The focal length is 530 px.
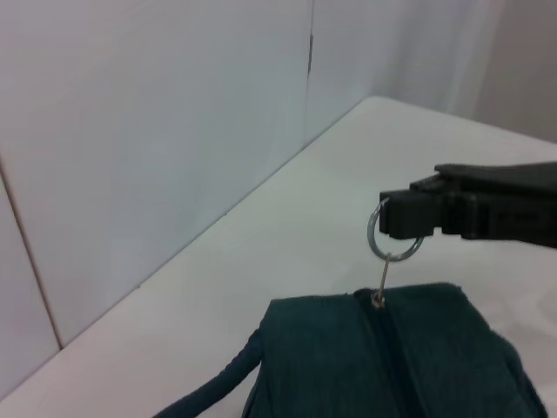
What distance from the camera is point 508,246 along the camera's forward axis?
559mm

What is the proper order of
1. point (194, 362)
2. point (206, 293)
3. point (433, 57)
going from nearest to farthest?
point (194, 362) → point (206, 293) → point (433, 57)

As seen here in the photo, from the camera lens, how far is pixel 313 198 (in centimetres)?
61.3

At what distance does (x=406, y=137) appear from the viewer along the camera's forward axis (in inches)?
28.90

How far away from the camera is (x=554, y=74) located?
153.8 cm

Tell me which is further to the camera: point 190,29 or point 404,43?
point 404,43

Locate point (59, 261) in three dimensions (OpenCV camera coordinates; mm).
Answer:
(-158, 37, 395)

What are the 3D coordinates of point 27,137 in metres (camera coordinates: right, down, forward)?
(-0.152, -0.046, 0.331)

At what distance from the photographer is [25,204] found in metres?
0.35

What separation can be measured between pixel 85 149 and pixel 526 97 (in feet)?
5.09

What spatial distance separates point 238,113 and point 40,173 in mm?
224

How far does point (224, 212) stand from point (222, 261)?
71mm

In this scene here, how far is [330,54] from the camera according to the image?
652 millimetres

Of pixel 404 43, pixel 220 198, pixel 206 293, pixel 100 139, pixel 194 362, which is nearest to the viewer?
pixel 100 139

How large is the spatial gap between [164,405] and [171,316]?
0.09 meters

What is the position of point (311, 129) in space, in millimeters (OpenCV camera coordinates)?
(50, -107, 690)

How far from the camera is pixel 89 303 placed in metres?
0.44

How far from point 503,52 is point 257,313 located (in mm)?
1413

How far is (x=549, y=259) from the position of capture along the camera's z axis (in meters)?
0.54

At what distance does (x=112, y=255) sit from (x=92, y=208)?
56 mm

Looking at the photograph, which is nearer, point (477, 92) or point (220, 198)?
point (220, 198)

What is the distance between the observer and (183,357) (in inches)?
17.20

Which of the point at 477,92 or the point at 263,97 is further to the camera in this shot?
the point at 477,92
